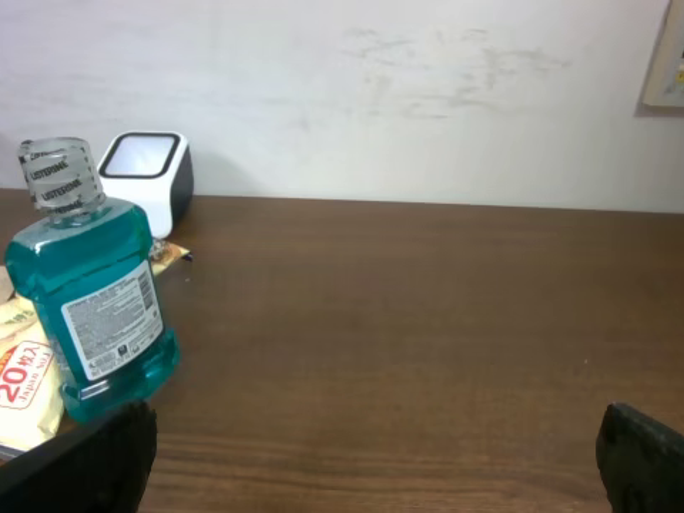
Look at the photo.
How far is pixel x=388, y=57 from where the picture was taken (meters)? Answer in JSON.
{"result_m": 0.547}
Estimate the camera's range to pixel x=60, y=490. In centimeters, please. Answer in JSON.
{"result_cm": 7.1}
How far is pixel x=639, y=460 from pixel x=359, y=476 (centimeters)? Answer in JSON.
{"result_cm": 22.2}
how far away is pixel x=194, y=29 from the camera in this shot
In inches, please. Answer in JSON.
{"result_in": 21.5}
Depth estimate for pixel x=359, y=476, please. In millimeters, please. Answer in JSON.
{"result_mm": 273}
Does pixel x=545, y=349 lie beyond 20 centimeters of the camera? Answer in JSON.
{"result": true}
